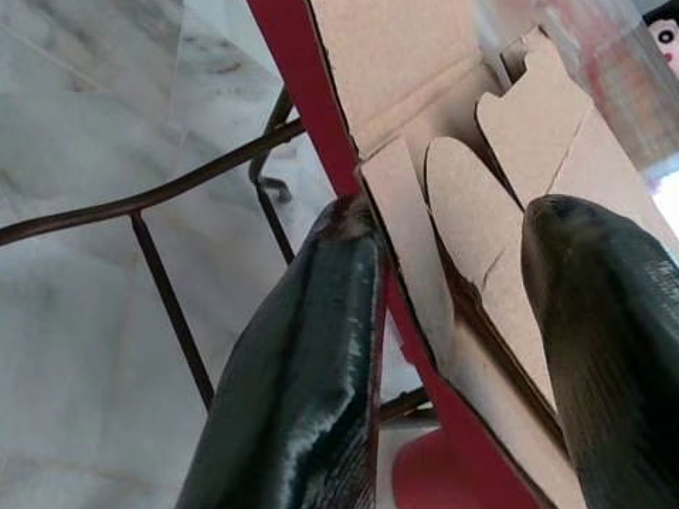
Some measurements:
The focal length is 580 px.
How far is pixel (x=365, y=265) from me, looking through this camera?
Maybe 7.2cm.
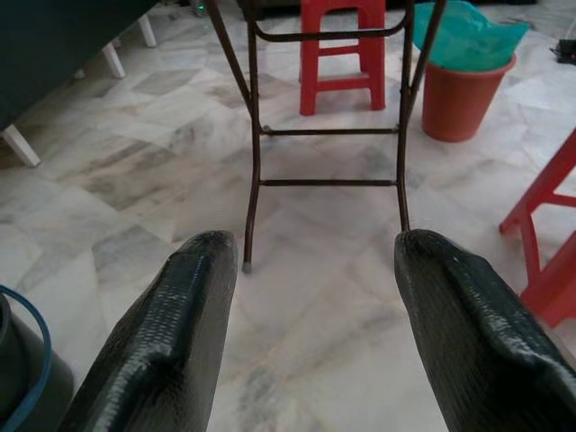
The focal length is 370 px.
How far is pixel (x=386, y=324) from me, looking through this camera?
Maybe 84.2cm.
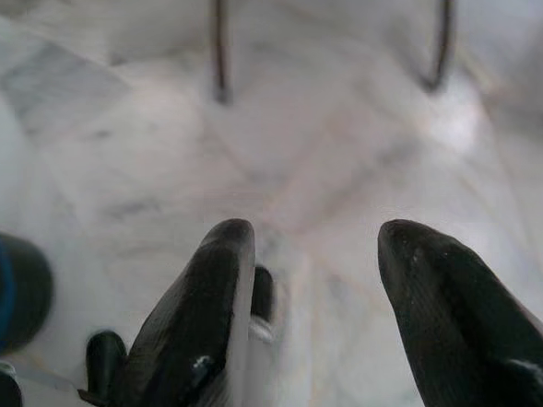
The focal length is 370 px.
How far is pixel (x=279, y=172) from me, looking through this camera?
Maybe 69.5cm.
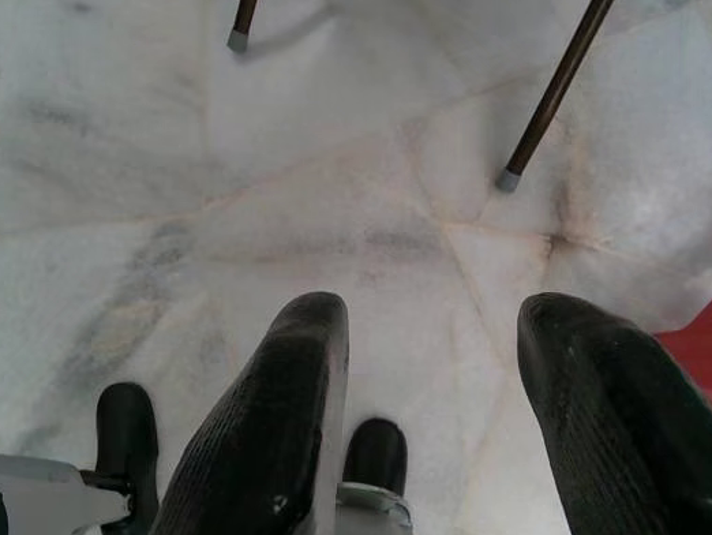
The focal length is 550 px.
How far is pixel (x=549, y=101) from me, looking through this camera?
Maybe 61.9cm.
